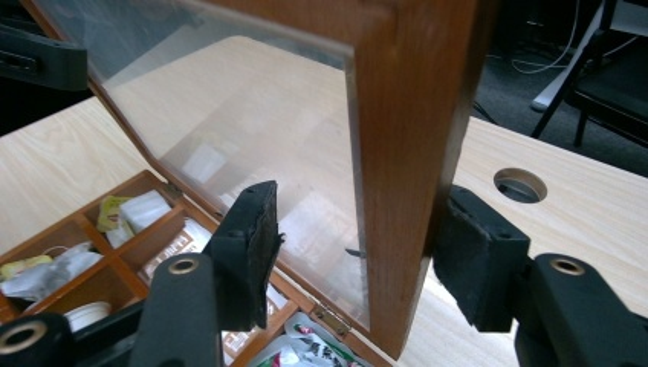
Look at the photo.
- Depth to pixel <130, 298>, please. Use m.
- 0.259 metres
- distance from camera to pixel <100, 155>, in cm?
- 39.6 centimetres
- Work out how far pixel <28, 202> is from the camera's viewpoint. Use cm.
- 34.8 centimetres
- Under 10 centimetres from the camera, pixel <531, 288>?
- Yes
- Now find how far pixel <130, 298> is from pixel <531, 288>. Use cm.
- 28.2 centimetres
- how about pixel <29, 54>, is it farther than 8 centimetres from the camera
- Yes
